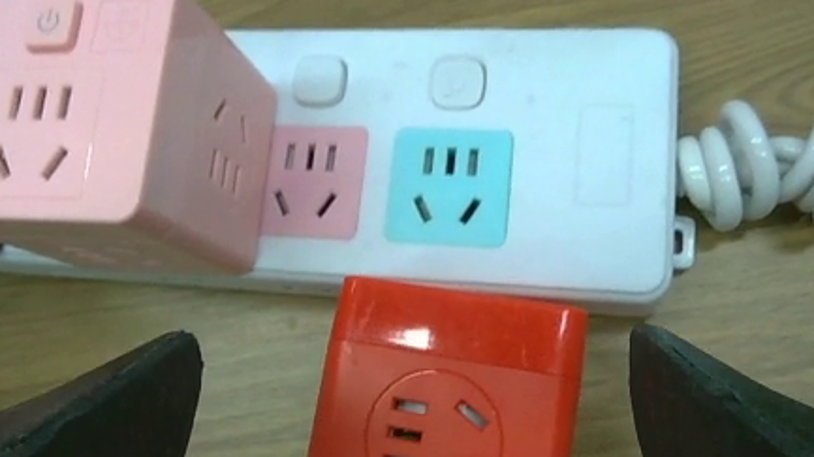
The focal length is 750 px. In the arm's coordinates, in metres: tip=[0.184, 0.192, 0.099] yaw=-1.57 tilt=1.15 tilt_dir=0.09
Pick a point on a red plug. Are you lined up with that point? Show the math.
Red plug: pixel (444, 446)
Spot straight below the gripper: (433, 362)
Error right in the picture ≈ 0.002 m
Error up in the picture ≈ -0.019 m
Picture right, in the arm's axes = (cos(yaw), sin(yaw)) = (cos(-1.57), sin(-1.57)) = (0.001, -1.000)
Picture up, in the arm's axes = (-sin(yaw), cos(yaw)) = (1.000, 0.001)
Move = error right · picture right + error up · picture up = 0.002 · (0.001, -1.000) + (-0.019) · (1.000, 0.001) = (-0.019, -0.002) m
Target = tip + move = (0.184, 0.192) + (-0.019, -0.002) = (0.165, 0.190) m
Distance to move = √((-0.019)² + (-0.002)²) = 0.019 m
Lined up (within 0.02 m)? 0.019 < 0.02, so yes
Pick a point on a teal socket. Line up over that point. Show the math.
Teal socket: pixel (448, 183)
Spot straight below the gripper: (433, 362)
Error right in the picture ≈ -0.001 m
Error up in the picture ≈ 0.053 m
Picture right, in the arm's axes = (cos(yaw), sin(yaw)) = (cos(-1.57), sin(-1.57)) = (0.001, -1.000)
Picture up, in the arm's axes = (-sin(yaw), cos(yaw)) = (1.000, 0.001)
Move = error right · picture right + error up · picture up = -0.001 · (0.001, -1.000) + 0.053 · (1.000, 0.001) = (0.053, 0.001) m
Target = tip + move = (0.184, 0.192) + (0.053, 0.001) = (0.237, 0.193) m
Distance to move = √(0.053² + 0.001²) = 0.053 m
Already lined up (within 0.02 m)? 0.053 ≥ 0.02, so no
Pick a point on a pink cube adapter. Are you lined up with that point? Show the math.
Pink cube adapter: pixel (79, 117)
Spot straight below the gripper: (433, 362)
Error right in the picture ≈ -0.072 m
Error up in the picture ≈ 0.052 m
Picture right, in the arm's axes = (cos(yaw), sin(yaw)) = (cos(-1.57), sin(-1.57)) = (0.001, -1.000)
Picture up, in the arm's axes = (-sin(yaw), cos(yaw)) = (1.000, 0.001)
Move = error right · picture right + error up · picture up = -0.072 · (0.001, -1.000) + 0.052 · (1.000, 0.001) = (0.052, 0.072) m
Target = tip + move = (0.184, 0.192) + (0.052, 0.072) = (0.236, 0.264) m
Distance to move = √(0.052² + 0.072²) = 0.089 m
Lined up (within 0.02 m)? 0.089 ≥ 0.02, so no
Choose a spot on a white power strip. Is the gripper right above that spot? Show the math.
White power strip: pixel (585, 173)
Spot straight below the gripper: (433, 362)
Error right in the picture ≈ 0.036 m
Error up in the picture ≈ 0.054 m
Picture right, in the arm's axes = (cos(yaw), sin(yaw)) = (cos(-1.57), sin(-1.57)) = (0.001, -1.000)
Picture up, in the arm's axes = (-sin(yaw), cos(yaw)) = (1.000, 0.001)
Move = error right · picture right + error up · picture up = 0.036 · (0.001, -1.000) + 0.054 · (1.000, 0.001) = (0.054, -0.036) m
Target = tip + move = (0.184, 0.192) + (0.054, -0.036) = (0.238, 0.156) m
Distance to move = √(0.054² + (-0.036)²) = 0.065 m
Lined up (within 0.02 m)? 0.065 ≥ 0.02, so no
